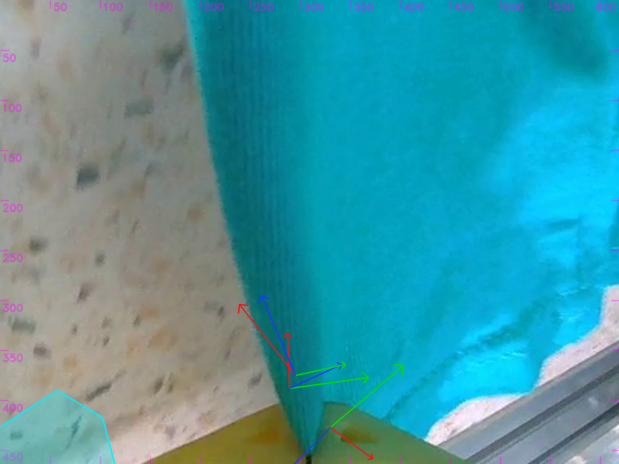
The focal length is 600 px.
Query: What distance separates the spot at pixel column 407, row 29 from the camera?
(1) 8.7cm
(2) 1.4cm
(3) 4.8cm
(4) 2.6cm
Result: 1
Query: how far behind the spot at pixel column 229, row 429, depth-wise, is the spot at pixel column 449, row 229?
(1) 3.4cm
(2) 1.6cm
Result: 1
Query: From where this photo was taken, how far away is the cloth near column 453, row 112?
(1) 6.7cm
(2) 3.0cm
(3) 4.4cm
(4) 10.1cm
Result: 4
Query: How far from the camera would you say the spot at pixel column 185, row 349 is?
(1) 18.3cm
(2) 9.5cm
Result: 2
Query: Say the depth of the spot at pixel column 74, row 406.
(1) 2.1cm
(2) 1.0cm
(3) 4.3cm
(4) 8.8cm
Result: 4
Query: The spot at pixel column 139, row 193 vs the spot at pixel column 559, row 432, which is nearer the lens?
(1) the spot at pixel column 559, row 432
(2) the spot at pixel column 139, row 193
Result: 2
